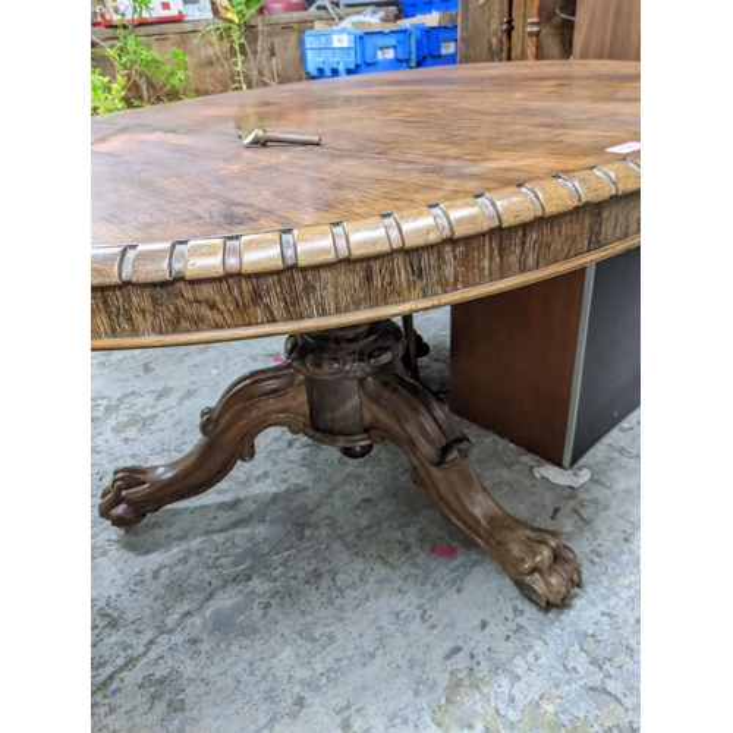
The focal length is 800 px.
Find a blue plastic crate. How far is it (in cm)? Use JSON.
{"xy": [355, 52], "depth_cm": 344.7}
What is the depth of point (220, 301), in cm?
85.4
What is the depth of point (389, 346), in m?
1.43
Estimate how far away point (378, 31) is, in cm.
348.4
